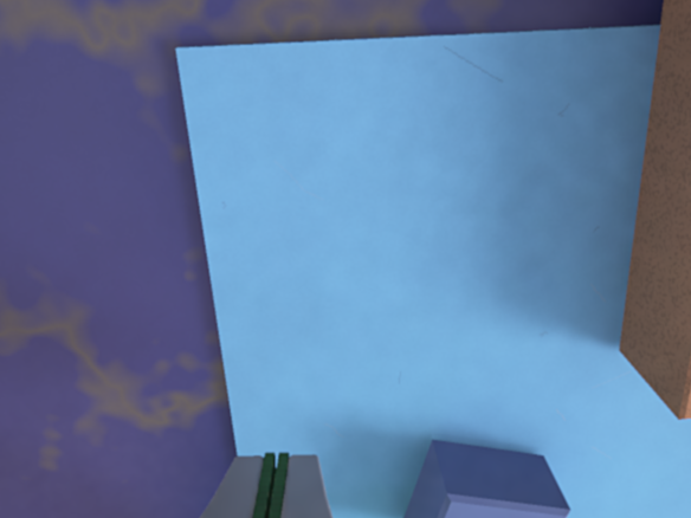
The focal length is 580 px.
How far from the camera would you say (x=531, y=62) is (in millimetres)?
125

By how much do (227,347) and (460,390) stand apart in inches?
2.54

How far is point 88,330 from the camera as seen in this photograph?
149mm

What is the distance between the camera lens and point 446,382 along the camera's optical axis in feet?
0.52

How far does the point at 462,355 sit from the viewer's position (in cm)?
15.5

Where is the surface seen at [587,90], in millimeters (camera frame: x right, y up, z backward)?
(53, 37, -128)

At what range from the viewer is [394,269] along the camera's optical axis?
0.14 metres

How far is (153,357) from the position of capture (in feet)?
0.50

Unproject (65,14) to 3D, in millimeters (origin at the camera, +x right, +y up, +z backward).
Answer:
(-57, 50, -118)

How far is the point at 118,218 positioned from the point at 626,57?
0.12m

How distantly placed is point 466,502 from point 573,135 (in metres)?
0.09

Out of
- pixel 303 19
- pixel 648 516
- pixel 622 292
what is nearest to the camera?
pixel 303 19

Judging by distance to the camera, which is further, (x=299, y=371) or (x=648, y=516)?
(x=648, y=516)

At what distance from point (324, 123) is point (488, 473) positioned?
102 mm

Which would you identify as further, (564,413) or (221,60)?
(564,413)

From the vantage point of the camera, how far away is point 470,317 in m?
0.15

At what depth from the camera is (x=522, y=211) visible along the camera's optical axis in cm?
13.9
